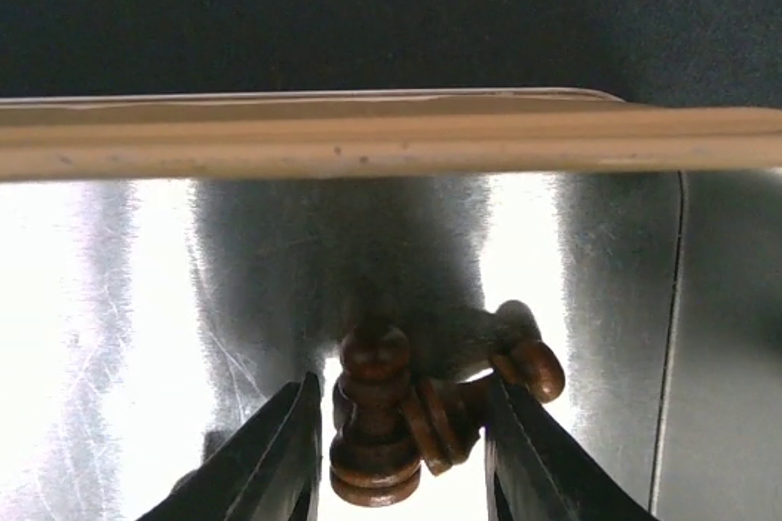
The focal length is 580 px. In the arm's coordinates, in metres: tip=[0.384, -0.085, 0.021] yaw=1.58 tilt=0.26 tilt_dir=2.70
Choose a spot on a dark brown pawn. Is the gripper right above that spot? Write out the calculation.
Dark brown pawn: pixel (374, 454)
Going straight down, the gripper lands at: (404, 407)
Error right in the image ≈ -0.005 m
Error up in the image ≈ -0.008 m
Image right, in the arm's axes = (cos(yaw), sin(yaw)) = (cos(1.58), sin(1.58)) = (-0.009, 1.000)
Image up, in the arm's axes = (-sin(yaw), cos(yaw)) = (-1.000, -0.009)
Move = error right × image right + error up × image up = -0.005 × (-0.009, 1.000) + (-0.008) × (-1.000, -0.009) = (0.008, -0.005) m
New position = tip + move = (0.384, -0.085) + (0.008, -0.005) = (0.392, -0.090) m
Distance to move = √(0.008² + (-0.005)²) = 0.009 m
Lined up (within 0.02 m)? 0.009 < 0.02, so yes
